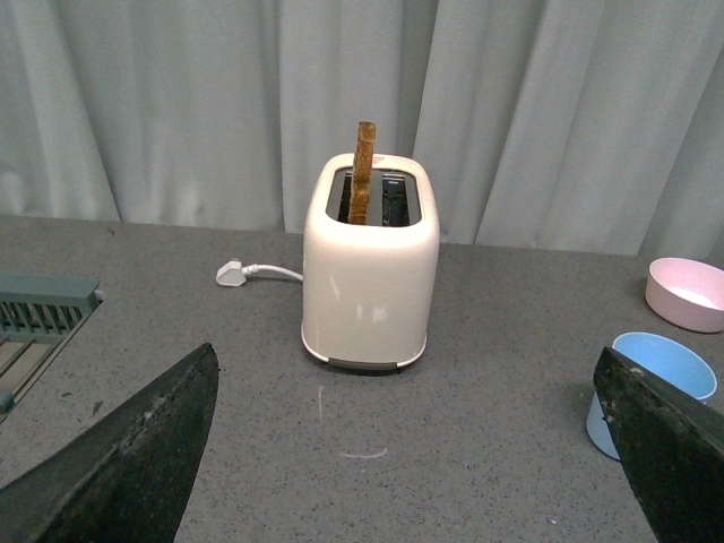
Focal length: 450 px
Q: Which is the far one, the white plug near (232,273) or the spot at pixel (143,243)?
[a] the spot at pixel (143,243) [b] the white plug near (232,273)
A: a
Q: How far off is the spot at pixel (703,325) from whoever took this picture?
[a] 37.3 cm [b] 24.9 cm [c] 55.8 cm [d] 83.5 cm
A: c
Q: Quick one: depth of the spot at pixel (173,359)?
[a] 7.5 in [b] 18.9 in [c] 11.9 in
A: b
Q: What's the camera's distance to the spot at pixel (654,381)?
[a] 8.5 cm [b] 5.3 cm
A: a
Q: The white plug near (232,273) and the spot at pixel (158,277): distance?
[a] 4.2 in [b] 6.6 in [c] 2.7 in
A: a
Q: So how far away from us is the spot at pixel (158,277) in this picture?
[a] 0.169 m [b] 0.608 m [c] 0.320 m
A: b
